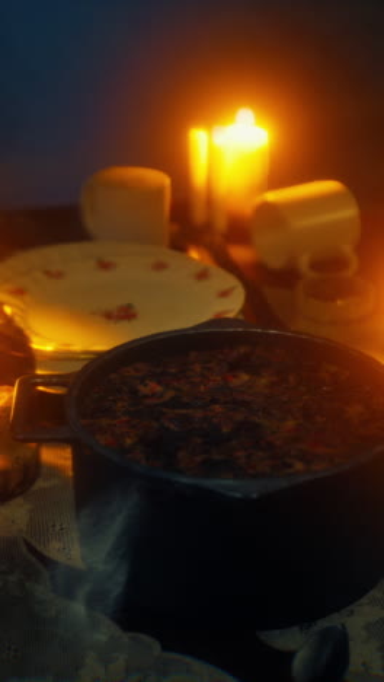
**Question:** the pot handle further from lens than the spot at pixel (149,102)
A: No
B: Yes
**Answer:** A

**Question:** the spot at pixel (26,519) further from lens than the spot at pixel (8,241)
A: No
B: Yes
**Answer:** A

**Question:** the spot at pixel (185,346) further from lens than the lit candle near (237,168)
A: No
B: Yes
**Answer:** A

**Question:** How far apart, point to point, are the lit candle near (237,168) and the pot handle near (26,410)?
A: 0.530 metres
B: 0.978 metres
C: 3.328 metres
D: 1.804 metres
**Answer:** A

